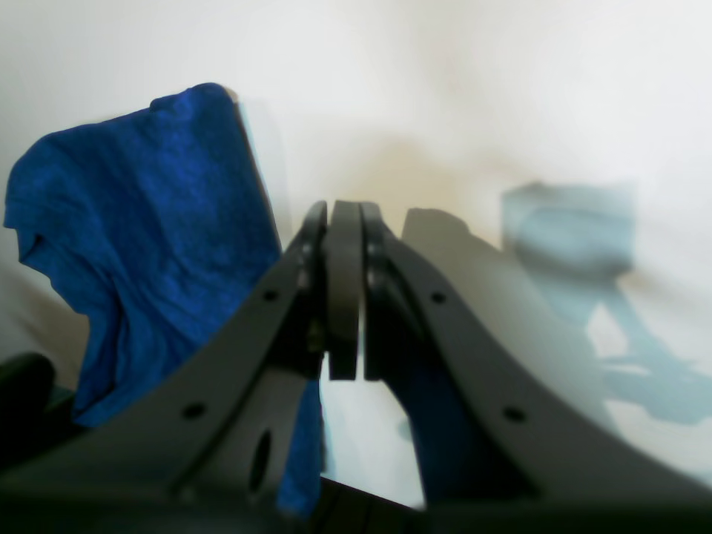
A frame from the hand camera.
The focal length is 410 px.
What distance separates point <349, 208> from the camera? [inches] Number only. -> 4.5
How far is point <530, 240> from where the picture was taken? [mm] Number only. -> 158
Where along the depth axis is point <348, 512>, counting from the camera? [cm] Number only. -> 25.1
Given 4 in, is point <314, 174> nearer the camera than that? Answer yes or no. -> No
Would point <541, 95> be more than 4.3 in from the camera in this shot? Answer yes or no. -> Yes
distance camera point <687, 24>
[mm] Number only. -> 118
